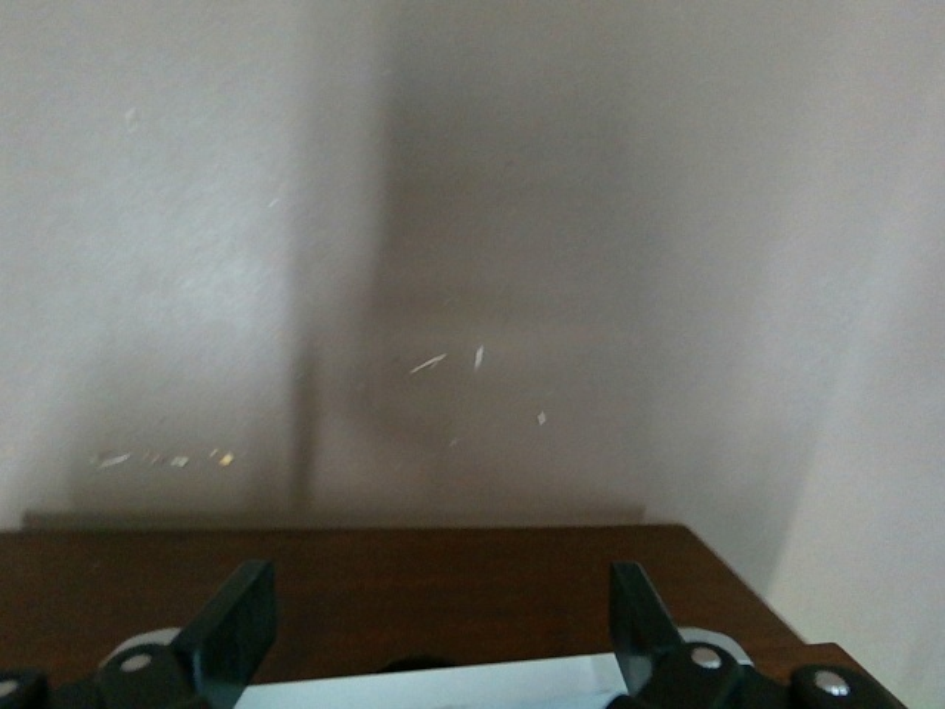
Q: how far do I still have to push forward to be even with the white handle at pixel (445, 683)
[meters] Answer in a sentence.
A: To be level with the white handle at pixel (445, 683), the gripper must still advance 0.017 meters.
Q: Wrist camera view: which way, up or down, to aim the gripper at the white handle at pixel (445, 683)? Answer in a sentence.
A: Seen from the hand camera, aiming at the white handle at pixel (445, 683) calls for a shift down.
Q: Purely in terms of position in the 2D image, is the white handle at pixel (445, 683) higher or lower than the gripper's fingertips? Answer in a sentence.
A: In the 2D image, the white handle at pixel (445, 683) appears lower than the gripper's fingertips.
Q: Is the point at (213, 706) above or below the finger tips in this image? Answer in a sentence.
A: The point at (213, 706) appears below the finger tips in the image.
